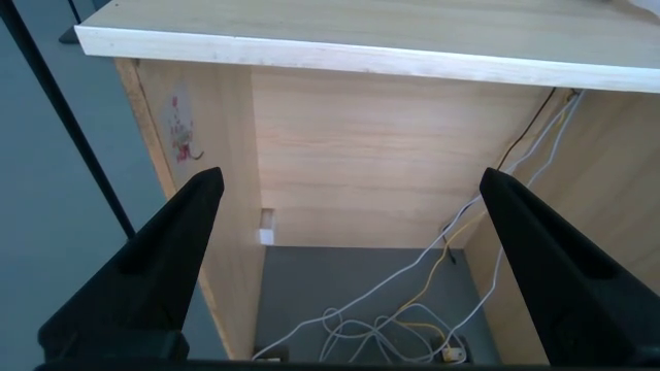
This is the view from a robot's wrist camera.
The camera sees the counter @ x=413, y=36 at a depth of 23.7 centimeters.
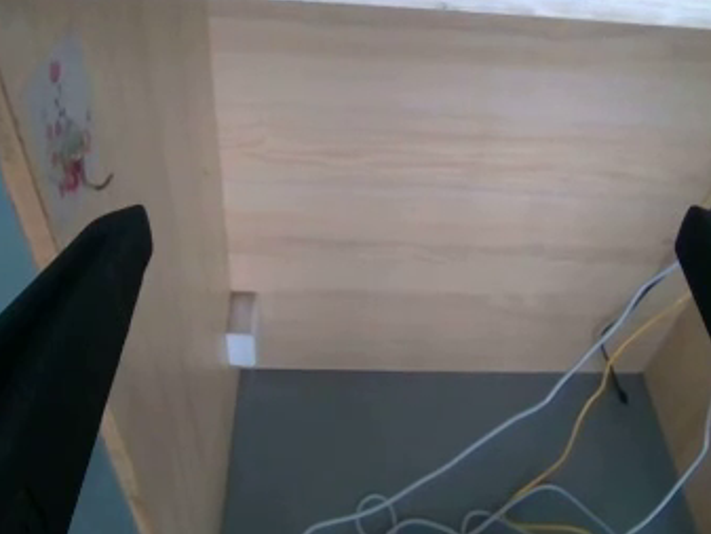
The camera sees pixel x=511, y=66 at a depth of 79.7 centimeters.
